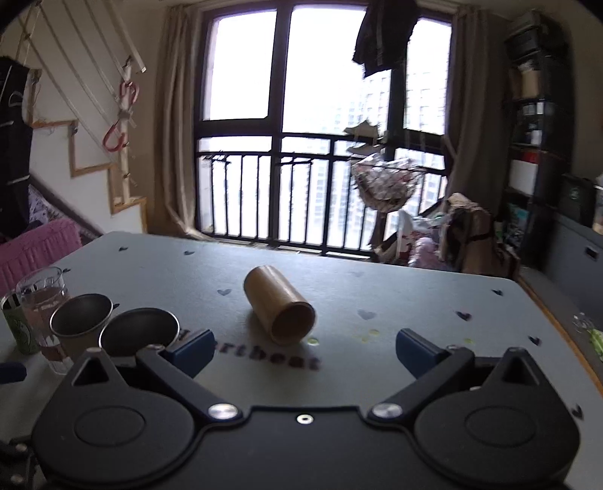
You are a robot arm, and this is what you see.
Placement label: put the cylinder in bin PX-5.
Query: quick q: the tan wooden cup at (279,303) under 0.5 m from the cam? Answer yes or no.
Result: Yes
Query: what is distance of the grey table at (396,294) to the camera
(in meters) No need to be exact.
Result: Approx. 0.5 m
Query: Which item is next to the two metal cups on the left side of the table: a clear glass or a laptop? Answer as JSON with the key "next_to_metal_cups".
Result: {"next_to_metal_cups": "clear glass"}
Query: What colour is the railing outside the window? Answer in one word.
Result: Black
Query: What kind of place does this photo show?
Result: It shows a room in a home, with a staircase and a tall window looking out on high-rise buildings.
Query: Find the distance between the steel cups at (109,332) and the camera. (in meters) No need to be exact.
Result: Approx. 0.2 m
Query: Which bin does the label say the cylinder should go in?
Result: The label says the cylinder should go in bin PX-5.
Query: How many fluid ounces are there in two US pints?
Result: There are 32 US fluid ounces in two US pints.
